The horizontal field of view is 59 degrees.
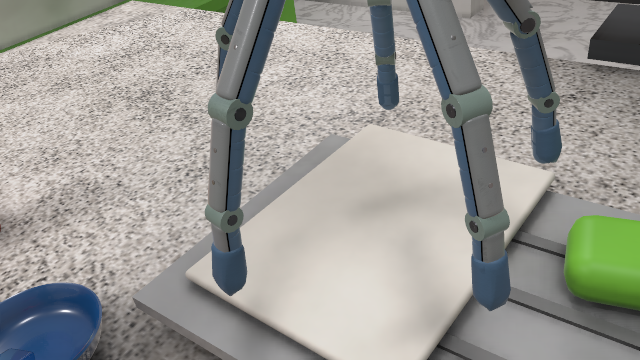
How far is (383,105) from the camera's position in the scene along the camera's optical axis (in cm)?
39.7

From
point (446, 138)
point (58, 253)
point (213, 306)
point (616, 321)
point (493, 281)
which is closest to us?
point (493, 281)

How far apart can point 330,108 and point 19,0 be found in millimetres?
2636

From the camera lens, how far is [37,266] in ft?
1.623

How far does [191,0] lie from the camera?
301.7 cm

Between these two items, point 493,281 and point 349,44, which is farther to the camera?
point 349,44

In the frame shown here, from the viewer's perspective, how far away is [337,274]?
0.381 m

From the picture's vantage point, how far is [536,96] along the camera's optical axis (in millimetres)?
297

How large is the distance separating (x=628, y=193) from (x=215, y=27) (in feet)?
2.345

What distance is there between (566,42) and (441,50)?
3163 mm

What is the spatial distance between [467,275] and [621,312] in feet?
0.303

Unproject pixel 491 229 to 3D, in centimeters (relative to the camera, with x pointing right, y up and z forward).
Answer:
(6.7, -1.9, 22.0)

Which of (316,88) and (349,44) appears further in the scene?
(349,44)

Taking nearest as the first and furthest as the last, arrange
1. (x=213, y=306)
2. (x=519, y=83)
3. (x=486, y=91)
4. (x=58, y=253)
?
1. (x=486, y=91)
2. (x=213, y=306)
3. (x=58, y=253)
4. (x=519, y=83)

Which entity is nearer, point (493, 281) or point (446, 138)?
point (493, 281)

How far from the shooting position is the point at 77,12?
296.8cm

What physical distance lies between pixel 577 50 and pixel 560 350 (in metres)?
2.960

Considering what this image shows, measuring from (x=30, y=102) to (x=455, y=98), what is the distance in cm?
75.3

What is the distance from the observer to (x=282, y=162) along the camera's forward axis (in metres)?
0.587

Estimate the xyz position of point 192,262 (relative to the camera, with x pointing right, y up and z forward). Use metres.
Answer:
(-0.097, -0.062, 0.425)

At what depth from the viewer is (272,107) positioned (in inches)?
27.31

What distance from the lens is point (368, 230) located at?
16.30 inches

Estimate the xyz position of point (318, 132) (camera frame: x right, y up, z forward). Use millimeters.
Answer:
(-2, 53, 630)
